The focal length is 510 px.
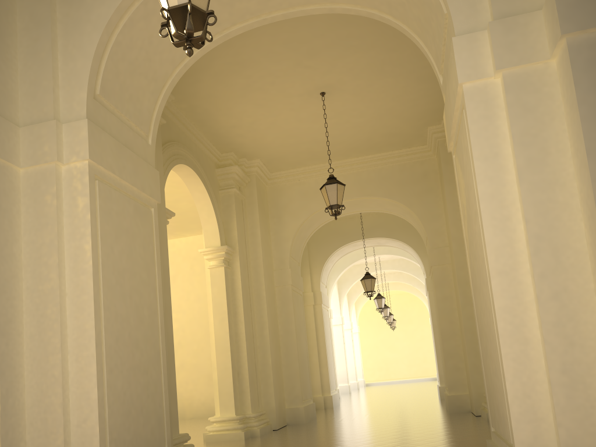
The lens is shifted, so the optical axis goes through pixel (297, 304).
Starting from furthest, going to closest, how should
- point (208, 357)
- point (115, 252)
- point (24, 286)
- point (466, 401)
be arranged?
1. point (208, 357)
2. point (466, 401)
3. point (115, 252)
4. point (24, 286)

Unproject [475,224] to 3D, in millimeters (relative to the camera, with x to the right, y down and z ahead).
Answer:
(1586, -717, 4545)

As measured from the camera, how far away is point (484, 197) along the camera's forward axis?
418cm

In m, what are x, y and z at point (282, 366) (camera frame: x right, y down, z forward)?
(-0.40, 1.59, 13.13)

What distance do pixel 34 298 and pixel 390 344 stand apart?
116ft

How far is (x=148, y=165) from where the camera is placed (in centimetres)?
625

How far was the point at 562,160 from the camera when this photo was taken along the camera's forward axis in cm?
398

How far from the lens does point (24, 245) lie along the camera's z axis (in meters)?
5.03

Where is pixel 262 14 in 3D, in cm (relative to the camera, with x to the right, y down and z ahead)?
(-44, -355, 624)

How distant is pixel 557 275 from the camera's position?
12.8ft

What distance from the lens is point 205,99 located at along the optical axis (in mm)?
9709

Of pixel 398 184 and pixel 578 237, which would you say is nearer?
pixel 578 237

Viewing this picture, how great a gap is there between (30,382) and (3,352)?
1.28ft

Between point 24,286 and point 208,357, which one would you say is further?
point 208,357

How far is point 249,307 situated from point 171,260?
8078mm

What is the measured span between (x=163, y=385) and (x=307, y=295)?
1186cm

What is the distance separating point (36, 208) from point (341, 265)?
60.9 ft

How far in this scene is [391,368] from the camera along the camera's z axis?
38.6 meters

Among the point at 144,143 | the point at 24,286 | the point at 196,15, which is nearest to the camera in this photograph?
the point at 196,15

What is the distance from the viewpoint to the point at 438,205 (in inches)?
499

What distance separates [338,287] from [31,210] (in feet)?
73.2

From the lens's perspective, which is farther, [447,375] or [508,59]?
[447,375]

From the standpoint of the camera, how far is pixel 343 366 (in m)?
26.3
